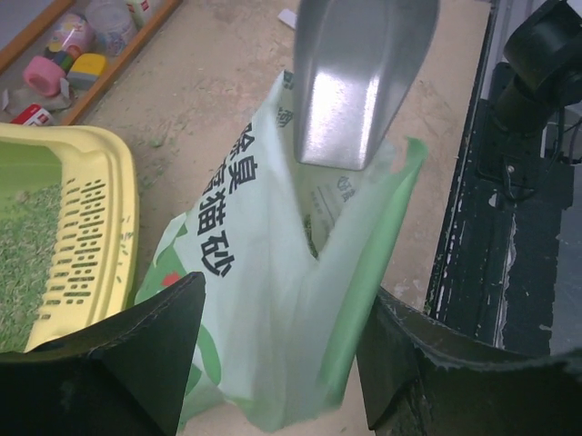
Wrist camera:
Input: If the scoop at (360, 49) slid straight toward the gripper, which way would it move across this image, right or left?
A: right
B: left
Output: B
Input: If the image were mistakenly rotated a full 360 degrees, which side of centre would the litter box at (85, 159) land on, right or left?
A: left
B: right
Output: A
